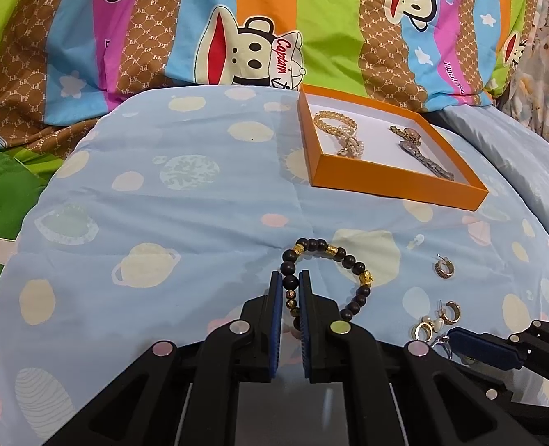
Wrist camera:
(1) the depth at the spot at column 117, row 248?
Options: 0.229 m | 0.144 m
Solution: 0.144 m
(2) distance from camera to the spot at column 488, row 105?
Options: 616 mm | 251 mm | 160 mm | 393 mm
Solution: 616 mm
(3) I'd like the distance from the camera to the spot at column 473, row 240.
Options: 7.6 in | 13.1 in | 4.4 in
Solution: 7.6 in
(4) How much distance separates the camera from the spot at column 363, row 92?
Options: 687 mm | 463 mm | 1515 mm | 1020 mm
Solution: 463 mm
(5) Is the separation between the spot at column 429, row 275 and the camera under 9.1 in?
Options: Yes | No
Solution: Yes
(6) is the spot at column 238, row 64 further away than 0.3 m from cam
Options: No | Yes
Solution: Yes
